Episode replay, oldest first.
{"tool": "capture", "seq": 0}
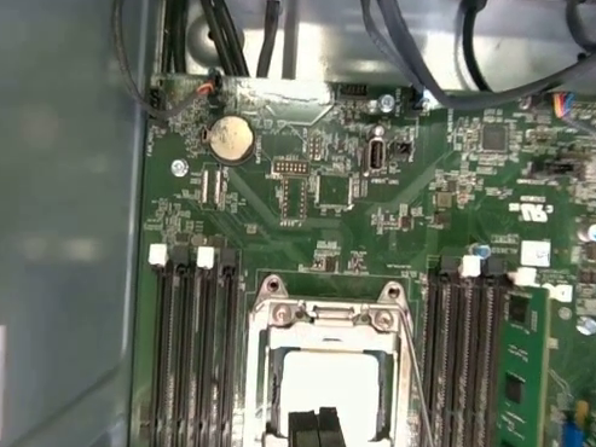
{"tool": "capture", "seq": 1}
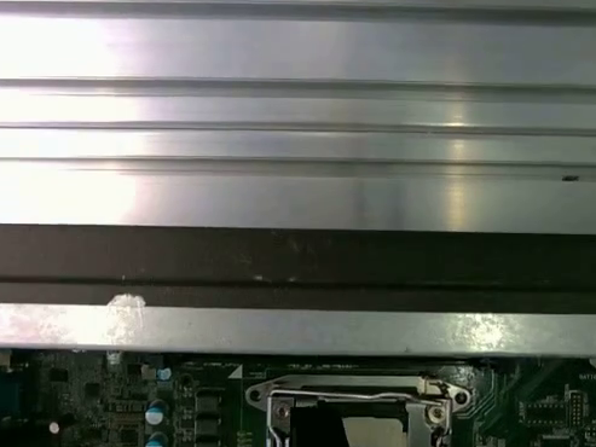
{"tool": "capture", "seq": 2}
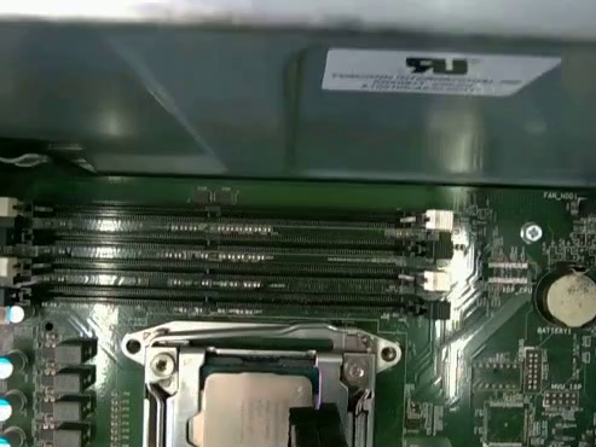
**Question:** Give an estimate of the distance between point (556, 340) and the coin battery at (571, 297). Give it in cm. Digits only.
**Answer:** 2

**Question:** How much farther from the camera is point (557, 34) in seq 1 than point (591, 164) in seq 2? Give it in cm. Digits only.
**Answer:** 12

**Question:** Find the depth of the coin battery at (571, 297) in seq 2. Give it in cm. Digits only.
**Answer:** 17

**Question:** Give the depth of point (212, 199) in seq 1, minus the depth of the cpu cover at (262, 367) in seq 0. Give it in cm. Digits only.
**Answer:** 3

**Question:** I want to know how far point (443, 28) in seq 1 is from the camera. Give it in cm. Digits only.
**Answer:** 25

